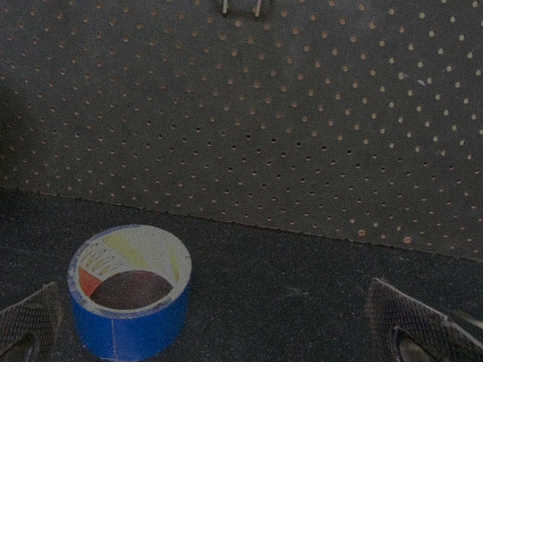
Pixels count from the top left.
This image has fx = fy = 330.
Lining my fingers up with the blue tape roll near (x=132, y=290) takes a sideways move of 7 cm left.
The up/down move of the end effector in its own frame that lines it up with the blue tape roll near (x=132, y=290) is 14 cm down.
